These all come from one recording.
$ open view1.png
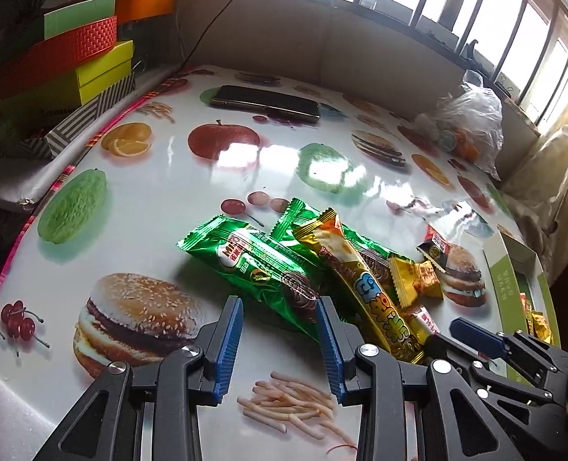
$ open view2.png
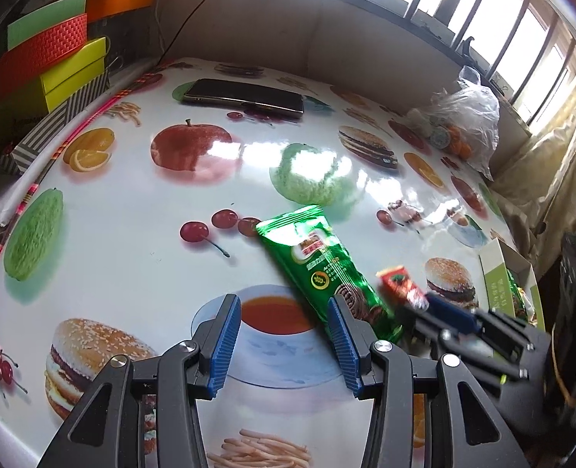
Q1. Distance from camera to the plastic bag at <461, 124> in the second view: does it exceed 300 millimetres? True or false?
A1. True

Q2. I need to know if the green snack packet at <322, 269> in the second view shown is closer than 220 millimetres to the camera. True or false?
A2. True

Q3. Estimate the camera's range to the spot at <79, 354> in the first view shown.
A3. From where the picture was taken, the spot at <79, 354> in the first view shown is about 106 millimetres away.

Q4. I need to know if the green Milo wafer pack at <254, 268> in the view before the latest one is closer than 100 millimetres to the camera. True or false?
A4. False

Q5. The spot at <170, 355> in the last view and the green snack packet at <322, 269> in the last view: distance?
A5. The actual distance between the spot at <170, 355> in the last view and the green snack packet at <322, 269> in the last view is close to 110 millimetres.

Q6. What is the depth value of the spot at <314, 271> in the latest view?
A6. The z-distance from the camera to the spot at <314, 271> in the latest view is 155 millimetres.

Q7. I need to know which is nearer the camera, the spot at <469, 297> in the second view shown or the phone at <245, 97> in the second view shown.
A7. Comparing the spot at <469, 297> in the second view shown with the phone at <245, 97> in the second view shown, the nearer to the camera is the spot at <469, 297> in the second view shown.

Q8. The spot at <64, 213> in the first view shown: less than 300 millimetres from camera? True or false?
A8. True

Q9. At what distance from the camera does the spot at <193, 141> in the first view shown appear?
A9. The z-distance from the camera to the spot at <193, 141> in the first view shown is 256 millimetres.

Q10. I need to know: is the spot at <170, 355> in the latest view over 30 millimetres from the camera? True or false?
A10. True

